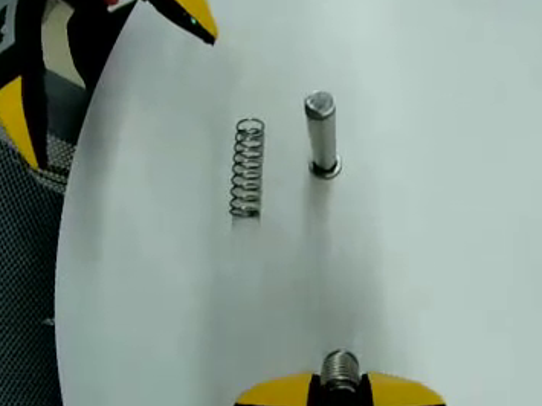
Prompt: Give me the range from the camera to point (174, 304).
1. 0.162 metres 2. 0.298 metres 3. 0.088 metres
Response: 1.

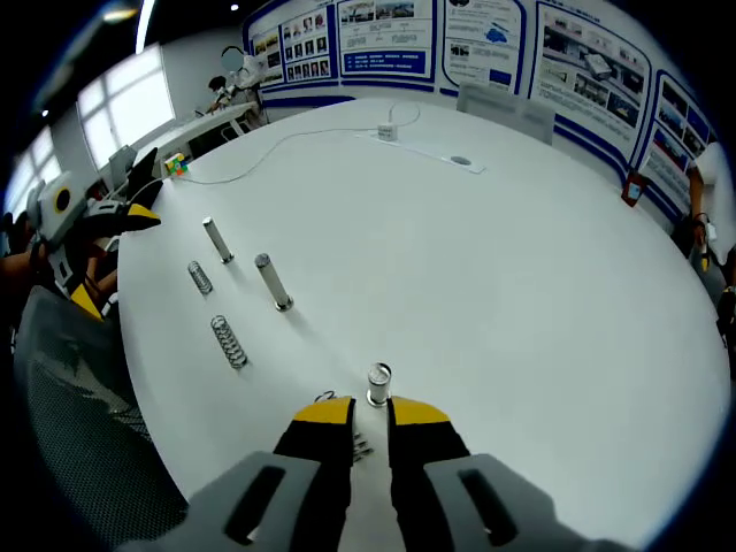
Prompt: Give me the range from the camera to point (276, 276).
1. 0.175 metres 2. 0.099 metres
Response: 1.

